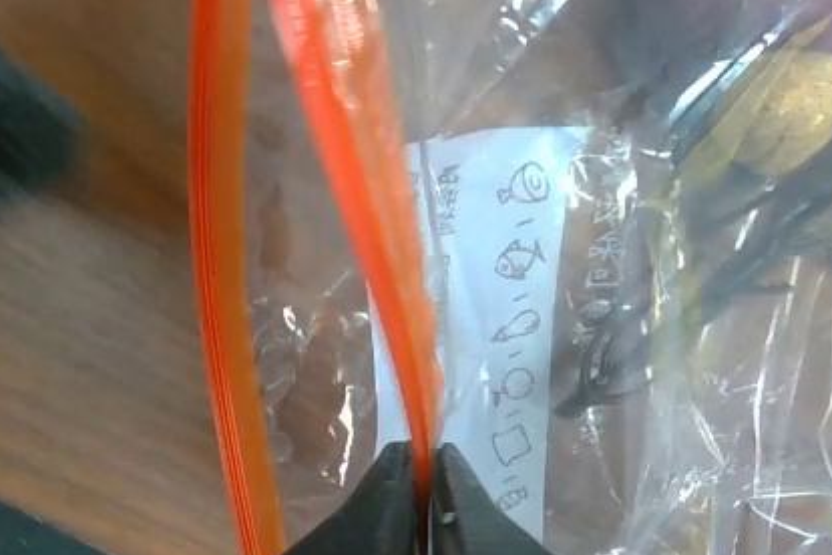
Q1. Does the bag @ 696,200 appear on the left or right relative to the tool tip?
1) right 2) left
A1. 1

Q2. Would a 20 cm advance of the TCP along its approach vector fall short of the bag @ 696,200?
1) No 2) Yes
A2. 1

